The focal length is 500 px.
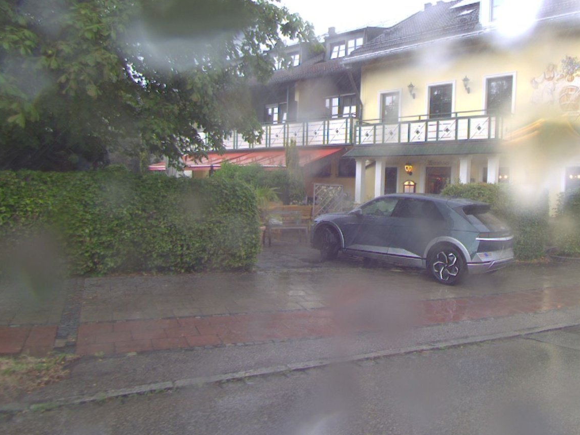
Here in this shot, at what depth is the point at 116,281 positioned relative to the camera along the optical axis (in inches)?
323

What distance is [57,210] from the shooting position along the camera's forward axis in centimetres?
803

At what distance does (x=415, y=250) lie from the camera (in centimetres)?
953

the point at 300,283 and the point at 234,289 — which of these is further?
the point at 234,289

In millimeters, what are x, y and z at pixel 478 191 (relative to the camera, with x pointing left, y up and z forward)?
(-4508, 606, 11548)

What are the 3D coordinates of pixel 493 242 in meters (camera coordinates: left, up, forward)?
(-3.82, -0.46, 9.03)

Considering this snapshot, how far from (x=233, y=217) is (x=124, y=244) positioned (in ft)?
5.95

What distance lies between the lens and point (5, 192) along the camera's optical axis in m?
7.81

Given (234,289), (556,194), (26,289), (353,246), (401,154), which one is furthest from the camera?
(401,154)

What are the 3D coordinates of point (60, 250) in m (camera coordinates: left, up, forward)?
(3.49, -0.48, 8.22)

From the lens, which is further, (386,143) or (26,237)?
(386,143)

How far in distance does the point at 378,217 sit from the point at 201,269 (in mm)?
3681

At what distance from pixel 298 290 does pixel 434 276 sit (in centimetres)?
290

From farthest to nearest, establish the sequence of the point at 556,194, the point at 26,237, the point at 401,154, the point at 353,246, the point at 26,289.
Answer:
the point at 401,154
the point at 556,194
the point at 353,246
the point at 26,237
the point at 26,289

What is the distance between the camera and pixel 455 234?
29.4 ft

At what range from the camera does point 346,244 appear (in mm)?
10828

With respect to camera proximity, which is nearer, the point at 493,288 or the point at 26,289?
the point at 26,289

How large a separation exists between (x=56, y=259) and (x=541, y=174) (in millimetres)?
13584

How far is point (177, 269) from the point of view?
8.97 meters

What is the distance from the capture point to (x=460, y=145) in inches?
617

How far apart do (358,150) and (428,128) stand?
10.0 ft

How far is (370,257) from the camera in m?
10.7

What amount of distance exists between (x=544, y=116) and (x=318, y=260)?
9.51 m
